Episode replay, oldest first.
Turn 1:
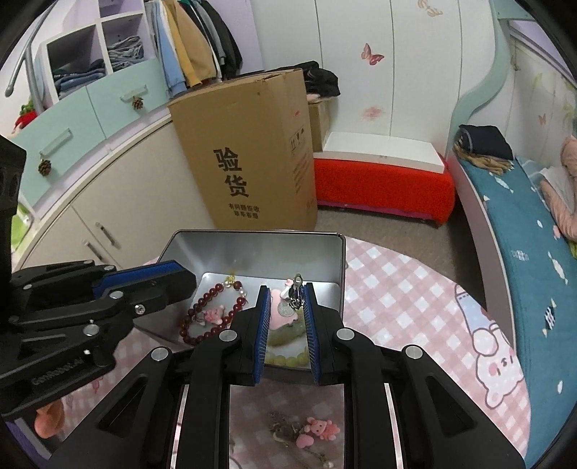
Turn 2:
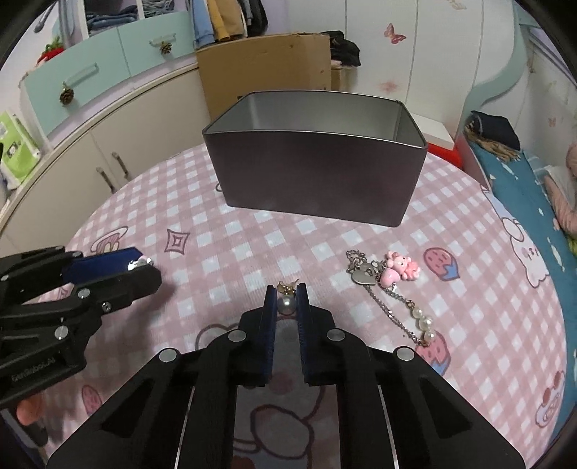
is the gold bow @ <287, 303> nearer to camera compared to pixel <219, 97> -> yes
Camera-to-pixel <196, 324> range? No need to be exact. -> 12 centimeters
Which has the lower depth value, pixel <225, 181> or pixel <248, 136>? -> pixel <248, 136>
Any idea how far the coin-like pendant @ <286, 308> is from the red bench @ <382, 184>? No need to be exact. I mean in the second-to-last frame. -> 108 centimeters
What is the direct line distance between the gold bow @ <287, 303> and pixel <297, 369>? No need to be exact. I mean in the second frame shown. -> 4 centimeters
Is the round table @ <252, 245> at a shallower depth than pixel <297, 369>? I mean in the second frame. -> no
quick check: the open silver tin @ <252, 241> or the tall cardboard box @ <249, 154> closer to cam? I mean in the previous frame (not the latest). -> the open silver tin
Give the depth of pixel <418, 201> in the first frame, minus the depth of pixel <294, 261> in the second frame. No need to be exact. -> 87 centimeters
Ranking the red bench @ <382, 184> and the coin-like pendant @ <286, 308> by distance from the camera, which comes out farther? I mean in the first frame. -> the red bench
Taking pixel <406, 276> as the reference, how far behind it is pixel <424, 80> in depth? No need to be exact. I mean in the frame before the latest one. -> 61 centimeters
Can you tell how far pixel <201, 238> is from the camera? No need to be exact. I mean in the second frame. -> 16 centimeters
